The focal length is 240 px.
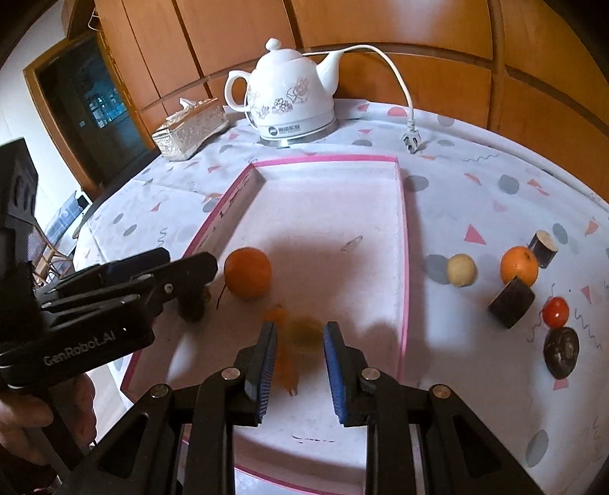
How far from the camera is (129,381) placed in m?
0.133

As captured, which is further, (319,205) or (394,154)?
(394,154)

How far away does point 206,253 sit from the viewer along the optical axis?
0.132 meters

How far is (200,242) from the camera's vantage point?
23.2 cm

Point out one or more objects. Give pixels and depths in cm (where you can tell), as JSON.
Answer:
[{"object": "wrinkled dark purple fruit", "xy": [562, 353]}, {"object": "pale cream ball-like fruit", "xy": [462, 270], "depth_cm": 15.3}, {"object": "small red cherry-like fruit", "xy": [556, 311]}, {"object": "blurred yellow-orange fruit", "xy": [300, 335]}]

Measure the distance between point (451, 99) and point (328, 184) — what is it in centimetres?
29.5

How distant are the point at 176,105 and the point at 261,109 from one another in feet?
2.272

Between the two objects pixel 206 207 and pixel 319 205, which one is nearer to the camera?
pixel 319 205

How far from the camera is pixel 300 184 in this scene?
0.287 meters

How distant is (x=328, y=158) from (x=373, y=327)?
7.94 inches

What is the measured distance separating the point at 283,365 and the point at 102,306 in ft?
0.375

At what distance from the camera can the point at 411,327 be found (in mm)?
150

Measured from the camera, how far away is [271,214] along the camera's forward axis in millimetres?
260

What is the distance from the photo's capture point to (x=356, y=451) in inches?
4.03

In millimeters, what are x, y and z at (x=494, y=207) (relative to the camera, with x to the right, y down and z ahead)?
(223, -52, 213)

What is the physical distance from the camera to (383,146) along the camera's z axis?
0.322 m

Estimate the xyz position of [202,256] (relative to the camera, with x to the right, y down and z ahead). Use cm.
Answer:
(-5.9, 0.5, 12.9)
